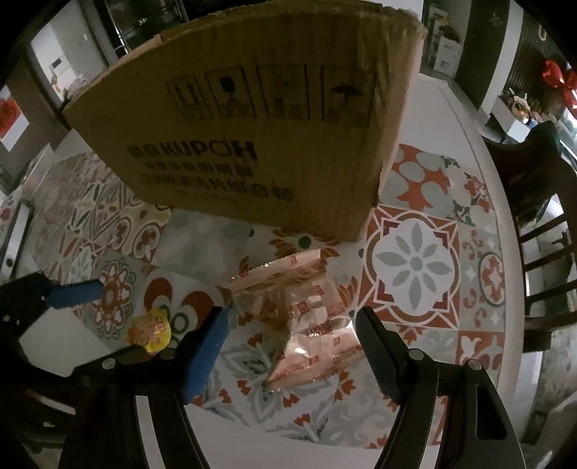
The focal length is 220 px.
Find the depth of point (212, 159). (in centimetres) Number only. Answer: 11.0
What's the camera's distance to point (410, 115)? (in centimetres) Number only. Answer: 23.2
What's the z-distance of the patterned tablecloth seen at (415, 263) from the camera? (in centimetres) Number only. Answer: 15.6
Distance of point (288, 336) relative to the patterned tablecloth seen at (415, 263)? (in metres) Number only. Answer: 0.114
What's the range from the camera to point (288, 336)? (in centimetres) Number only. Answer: 11.4
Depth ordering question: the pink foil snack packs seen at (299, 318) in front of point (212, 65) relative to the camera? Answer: no
